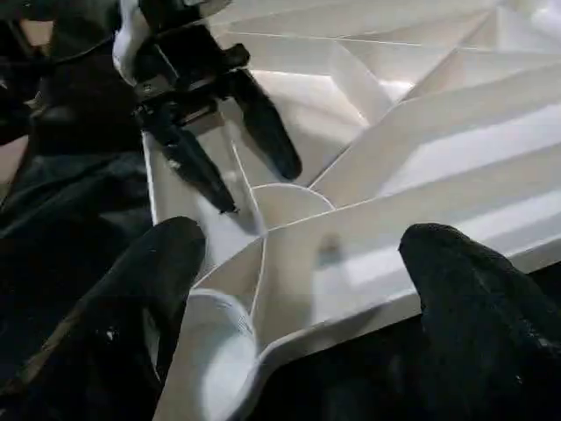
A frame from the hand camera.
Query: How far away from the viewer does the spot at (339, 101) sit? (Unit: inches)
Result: Seen from the camera, the spot at (339, 101) lies at a depth of 11.4in.
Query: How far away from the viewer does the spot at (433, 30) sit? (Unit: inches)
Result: Seen from the camera, the spot at (433, 30) lies at a depth of 13.7in.
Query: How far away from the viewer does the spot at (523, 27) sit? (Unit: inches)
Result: Seen from the camera, the spot at (523, 27) lies at a depth of 13.4in.
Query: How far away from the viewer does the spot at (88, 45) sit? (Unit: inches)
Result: Seen from the camera, the spot at (88, 45) lies at a depth of 15.0in.
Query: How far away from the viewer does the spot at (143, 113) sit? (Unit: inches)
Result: Seen from the camera, the spot at (143, 113) lies at a depth of 8.5in.
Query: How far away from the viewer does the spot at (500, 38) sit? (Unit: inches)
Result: Seen from the camera, the spot at (500, 38) lies at a depth of 13.8in.
